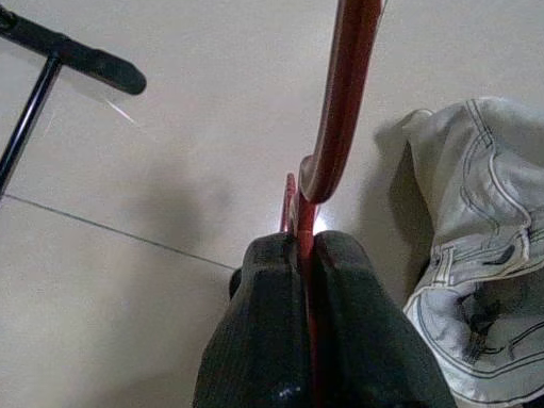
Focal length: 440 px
What is the distance between the camera and point (165, 22)? Round it. Answer: about 0.63 m
What is the distance between the camera and point (237, 139)? Round it. Answer: about 0.63 m
What is the distance between the camera and point (434, 268)? Round it. Answer: about 0.40 m
What is the distance between the camera and point (27, 20)? Round it. Answer: about 0.63 m
What is the distance between the camera and point (69, 225)? Round it. Answer: about 0.63 m
What is the distance between the camera and point (78, 218)? Round it. Answer: about 0.64 m
Report the depth value at point (340, 329). Round it. Answer: about 0.07 m
